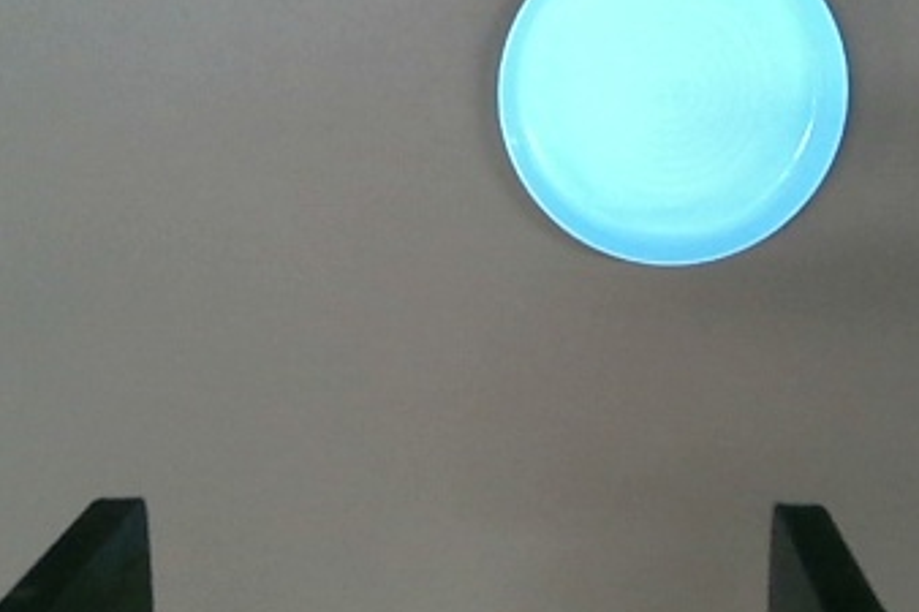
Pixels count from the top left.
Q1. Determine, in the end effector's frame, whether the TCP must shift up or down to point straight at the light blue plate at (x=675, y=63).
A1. Move up.

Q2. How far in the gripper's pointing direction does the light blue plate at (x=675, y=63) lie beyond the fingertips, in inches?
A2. 16.4 in more.

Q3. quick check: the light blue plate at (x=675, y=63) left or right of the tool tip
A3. Pretty sure it's right.

